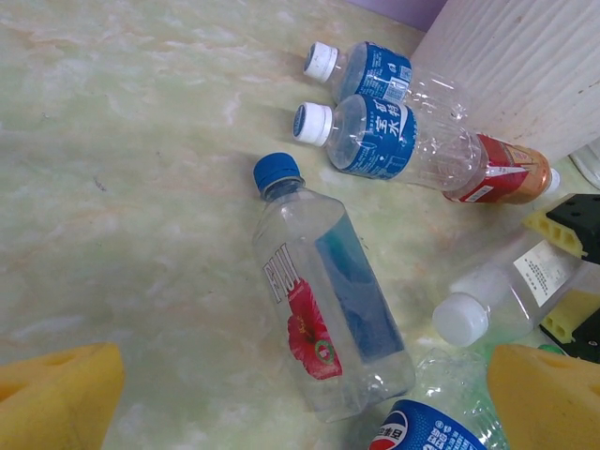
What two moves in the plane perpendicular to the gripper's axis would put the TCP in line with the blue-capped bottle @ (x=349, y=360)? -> Move the gripper 0.022 meters to the right and 0.071 meters down.
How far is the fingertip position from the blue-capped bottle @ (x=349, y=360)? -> The gap is 0.092 meters.
